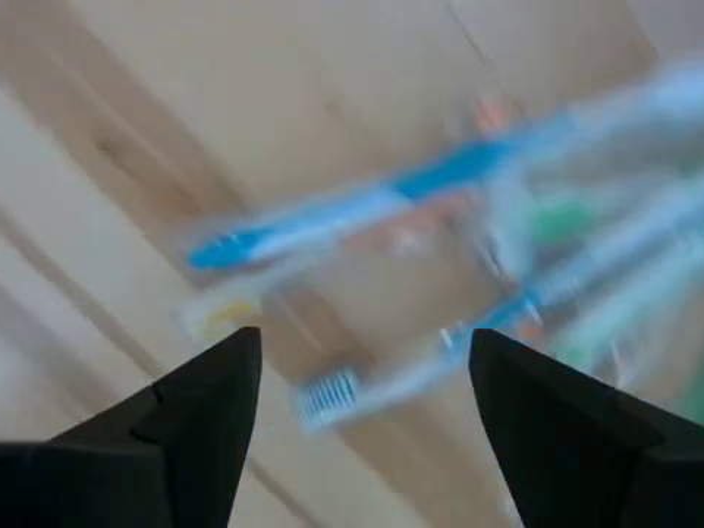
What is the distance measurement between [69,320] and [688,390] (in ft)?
0.827

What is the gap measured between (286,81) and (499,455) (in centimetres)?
13.0

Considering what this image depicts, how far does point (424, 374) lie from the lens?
19.1cm

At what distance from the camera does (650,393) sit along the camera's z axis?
0.201 m

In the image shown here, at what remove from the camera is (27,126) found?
0.164 metres

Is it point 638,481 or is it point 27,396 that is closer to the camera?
point 638,481

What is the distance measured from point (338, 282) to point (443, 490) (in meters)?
0.109

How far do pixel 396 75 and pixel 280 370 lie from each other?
12.0 centimetres

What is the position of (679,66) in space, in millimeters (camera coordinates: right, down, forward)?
(108, -65, 163)

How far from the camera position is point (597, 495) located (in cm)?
6.7

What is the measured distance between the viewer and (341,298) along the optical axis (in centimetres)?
18.5

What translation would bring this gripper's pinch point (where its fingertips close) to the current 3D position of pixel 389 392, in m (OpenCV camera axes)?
(0.011, 0.032, 0.080)

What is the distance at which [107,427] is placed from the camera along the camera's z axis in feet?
0.197

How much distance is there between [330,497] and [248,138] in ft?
0.525

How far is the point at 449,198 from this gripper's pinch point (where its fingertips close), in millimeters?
78

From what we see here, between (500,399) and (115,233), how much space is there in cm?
15.0

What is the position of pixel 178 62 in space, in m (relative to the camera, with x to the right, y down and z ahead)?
(-0.059, -0.069, 0.159)

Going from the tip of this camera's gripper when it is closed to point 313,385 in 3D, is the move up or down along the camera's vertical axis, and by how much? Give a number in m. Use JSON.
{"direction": "down", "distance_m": 0.030}

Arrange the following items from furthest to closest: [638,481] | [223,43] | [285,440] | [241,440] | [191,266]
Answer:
[285,440], [191,266], [223,43], [241,440], [638,481]

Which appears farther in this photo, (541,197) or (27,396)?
(27,396)

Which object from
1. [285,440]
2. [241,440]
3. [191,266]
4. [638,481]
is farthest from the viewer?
[285,440]

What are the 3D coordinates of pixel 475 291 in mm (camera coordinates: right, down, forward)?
(47, 10, 186)

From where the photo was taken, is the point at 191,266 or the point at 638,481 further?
the point at 191,266

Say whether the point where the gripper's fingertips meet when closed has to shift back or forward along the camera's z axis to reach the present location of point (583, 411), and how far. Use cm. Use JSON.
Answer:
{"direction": "back", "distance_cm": 4.0}

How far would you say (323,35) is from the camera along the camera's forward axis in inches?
6.21

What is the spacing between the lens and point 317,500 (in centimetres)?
21.6

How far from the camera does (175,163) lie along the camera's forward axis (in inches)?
6.65
